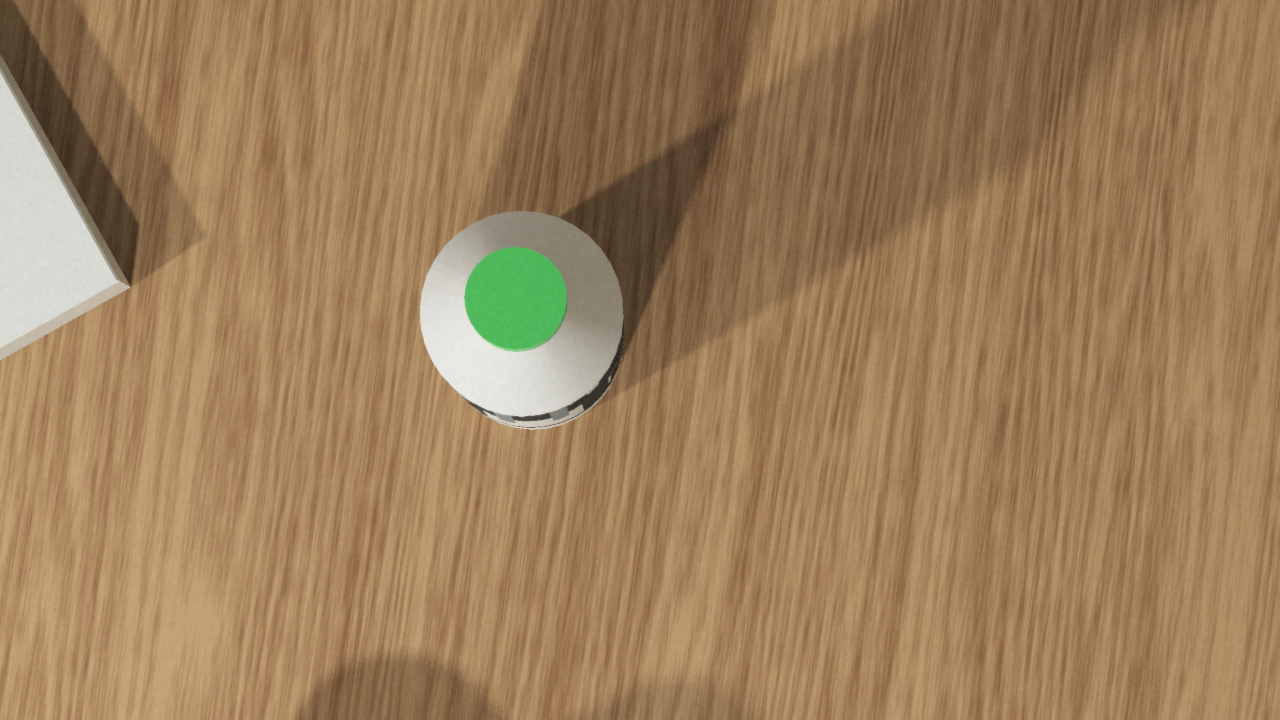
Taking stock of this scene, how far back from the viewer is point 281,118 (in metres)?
1.17

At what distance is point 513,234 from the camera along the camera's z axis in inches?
40.23

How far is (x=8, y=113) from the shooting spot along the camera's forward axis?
1142 mm

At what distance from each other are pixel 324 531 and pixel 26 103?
0.592 ft

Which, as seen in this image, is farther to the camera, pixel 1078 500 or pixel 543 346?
pixel 1078 500

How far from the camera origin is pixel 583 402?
1.09 m

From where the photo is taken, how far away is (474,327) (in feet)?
3.22

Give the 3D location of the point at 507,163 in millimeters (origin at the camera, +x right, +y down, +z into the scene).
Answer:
(-46, -68, 1169)

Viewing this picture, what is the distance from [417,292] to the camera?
1.17 m

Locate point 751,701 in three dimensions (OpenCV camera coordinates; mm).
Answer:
(38, 118, 1158)

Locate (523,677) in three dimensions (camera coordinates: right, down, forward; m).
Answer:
(-0.040, 0.109, 1.158)

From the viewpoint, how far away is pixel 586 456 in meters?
1.16

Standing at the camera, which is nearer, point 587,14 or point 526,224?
point 526,224

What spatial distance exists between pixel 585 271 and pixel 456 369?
0.164 ft

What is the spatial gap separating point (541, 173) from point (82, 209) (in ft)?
0.52

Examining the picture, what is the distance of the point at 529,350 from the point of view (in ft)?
3.29

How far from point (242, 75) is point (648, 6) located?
0.14 m

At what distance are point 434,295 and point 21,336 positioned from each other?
0.18 m

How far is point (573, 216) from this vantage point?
1168 millimetres

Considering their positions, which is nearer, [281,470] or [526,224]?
[526,224]

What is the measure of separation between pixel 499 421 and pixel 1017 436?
180 mm
